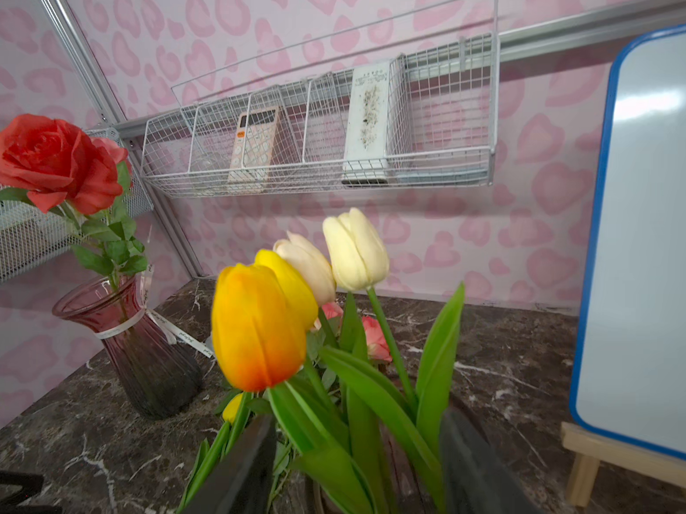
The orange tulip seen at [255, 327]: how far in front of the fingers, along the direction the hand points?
0.018 meters
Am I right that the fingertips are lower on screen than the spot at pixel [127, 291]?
Yes
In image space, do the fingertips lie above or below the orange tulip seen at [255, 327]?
Below
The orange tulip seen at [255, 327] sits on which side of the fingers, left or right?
Left
